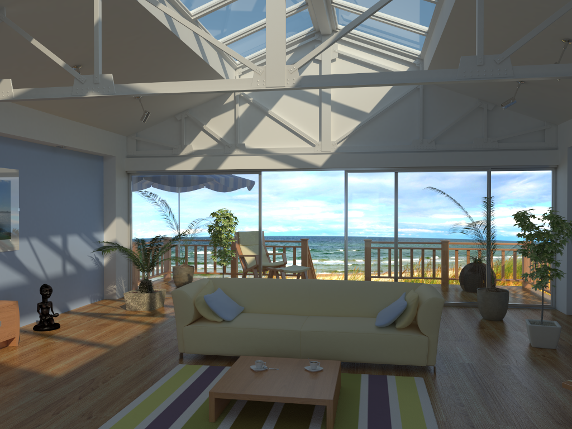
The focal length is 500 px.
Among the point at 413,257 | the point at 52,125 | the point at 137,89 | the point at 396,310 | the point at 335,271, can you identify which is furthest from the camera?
the point at 335,271

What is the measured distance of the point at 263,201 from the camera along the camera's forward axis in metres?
14.0

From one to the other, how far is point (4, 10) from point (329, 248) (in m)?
11.0

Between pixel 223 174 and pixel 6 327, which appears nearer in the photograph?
pixel 6 327

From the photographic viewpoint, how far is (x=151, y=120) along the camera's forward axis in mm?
7648

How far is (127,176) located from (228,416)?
5.52 metres

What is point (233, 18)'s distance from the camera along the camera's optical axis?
6.10m

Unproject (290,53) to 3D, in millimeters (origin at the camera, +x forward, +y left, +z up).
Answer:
(7518, -64, 2446)

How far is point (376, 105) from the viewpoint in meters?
7.31

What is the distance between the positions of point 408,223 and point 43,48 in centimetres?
520

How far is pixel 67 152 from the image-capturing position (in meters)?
6.73

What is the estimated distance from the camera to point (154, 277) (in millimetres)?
7951

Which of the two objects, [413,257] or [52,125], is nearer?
[52,125]

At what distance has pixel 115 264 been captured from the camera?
761cm

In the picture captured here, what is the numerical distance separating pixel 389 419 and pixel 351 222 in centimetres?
431

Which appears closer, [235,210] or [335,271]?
[235,210]

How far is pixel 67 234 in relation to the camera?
6.72 m

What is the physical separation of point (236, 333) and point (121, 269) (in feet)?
13.1

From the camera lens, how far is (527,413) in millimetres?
3364

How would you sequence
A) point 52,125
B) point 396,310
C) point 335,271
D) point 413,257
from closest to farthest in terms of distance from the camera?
point 396,310
point 52,125
point 413,257
point 335,271

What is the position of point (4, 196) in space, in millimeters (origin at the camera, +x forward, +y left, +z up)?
(5556, 3161, 204)

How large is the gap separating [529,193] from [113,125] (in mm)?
6045

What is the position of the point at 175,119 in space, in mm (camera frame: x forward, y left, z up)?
(7840, 1746, 1507)
